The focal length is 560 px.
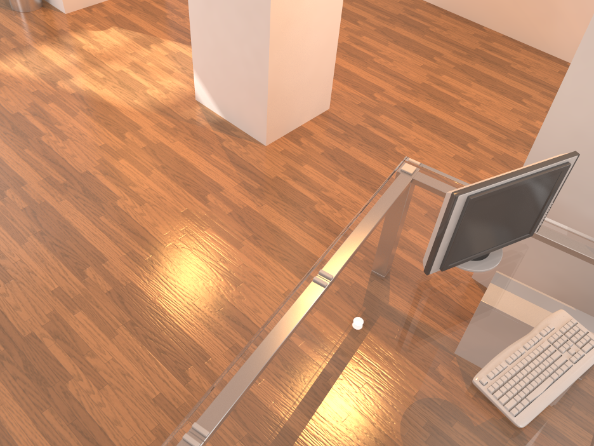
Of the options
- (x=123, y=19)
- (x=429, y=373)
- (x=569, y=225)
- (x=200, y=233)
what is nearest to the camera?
(x=429, y=373)

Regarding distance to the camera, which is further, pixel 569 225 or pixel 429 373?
pixel 569 225

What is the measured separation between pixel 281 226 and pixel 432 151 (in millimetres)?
1236

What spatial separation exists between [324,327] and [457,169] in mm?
2132

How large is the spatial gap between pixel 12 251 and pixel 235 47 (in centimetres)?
168

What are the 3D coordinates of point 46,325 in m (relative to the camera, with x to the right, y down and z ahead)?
(-1.16, 0.48, 2.61)

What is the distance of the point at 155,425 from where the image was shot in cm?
232

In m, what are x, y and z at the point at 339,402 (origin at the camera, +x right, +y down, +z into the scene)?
(0.13, 0.52, 1.64)

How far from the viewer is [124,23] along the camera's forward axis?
4.64 meters

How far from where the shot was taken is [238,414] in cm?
159

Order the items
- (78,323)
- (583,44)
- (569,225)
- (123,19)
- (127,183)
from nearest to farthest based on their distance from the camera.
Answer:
(583,44) → (569,225) → (78,323) → (127,183) → (123,19)

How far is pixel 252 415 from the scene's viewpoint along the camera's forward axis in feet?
5.23

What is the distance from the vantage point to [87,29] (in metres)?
4.53

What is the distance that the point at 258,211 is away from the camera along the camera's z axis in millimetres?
3224

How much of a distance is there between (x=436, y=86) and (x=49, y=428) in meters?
3.44

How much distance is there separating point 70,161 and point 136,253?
2.91ft

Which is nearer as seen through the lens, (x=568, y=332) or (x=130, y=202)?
(x=568, y=332)

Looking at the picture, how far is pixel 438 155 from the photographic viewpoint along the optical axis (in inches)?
146

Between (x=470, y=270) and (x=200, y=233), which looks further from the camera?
(x=200, y=233)

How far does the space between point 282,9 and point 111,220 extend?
1479 millimetres

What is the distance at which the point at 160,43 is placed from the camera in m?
4.46

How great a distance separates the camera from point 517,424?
5.28 ft

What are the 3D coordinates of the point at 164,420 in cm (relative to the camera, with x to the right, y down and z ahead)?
(-55, 82, 233)
